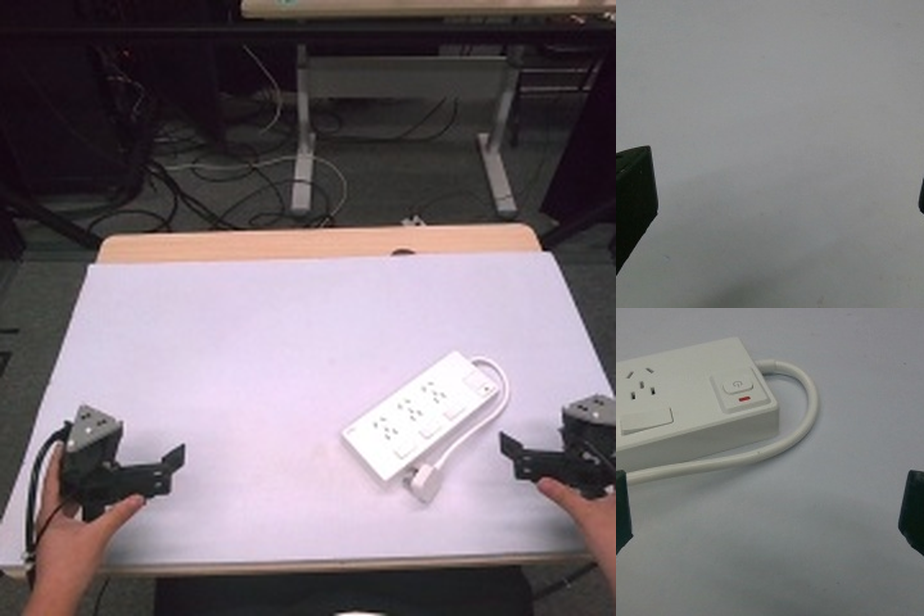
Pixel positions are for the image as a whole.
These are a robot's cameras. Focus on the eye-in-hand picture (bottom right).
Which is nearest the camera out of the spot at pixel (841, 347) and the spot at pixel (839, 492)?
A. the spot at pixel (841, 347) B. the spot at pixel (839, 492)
B
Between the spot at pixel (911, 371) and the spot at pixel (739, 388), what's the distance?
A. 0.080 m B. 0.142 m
B
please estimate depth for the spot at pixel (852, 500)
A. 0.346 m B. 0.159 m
B
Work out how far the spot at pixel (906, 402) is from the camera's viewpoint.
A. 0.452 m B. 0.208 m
B
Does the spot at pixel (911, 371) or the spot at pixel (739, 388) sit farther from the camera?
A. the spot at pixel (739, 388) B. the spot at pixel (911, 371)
B
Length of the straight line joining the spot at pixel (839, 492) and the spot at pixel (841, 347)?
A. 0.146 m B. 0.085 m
A
